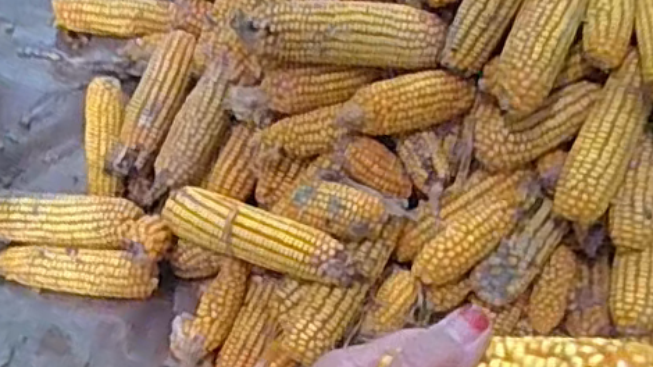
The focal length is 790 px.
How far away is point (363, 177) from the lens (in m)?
0.696

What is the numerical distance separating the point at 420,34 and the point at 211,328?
1.037 ft

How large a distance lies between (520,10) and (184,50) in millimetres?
338

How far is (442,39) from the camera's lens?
69.0cm

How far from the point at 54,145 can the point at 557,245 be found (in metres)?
0.505

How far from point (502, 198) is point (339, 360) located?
15.37 inches

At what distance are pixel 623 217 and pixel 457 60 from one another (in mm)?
189

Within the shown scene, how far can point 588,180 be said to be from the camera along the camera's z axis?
0.644 meters

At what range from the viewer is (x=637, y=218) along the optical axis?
645 millimetres

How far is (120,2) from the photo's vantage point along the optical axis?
852mm

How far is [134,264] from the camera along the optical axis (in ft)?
2.367

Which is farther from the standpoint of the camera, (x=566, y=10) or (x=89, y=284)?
(x=89, y=284)

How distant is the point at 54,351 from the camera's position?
0.725 m

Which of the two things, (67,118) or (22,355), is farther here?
(67,118)

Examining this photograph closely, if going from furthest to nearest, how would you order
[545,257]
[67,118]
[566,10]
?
[67,118], [545,257], [566,10]

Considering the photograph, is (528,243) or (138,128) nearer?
(528,243)

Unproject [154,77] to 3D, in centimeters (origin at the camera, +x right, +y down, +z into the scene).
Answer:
(-17.0, -10.5, 78.9)

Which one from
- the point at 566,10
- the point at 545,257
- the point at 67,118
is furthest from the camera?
the point at 67,118

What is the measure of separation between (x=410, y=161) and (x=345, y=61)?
0.344ft

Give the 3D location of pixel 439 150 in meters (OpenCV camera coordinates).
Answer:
(0.100, -0.029, 0.699)

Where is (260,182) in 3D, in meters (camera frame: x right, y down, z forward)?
(-0.062, -0.001, 0.750)

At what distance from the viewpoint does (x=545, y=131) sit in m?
0.673

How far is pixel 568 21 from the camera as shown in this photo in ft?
2.063
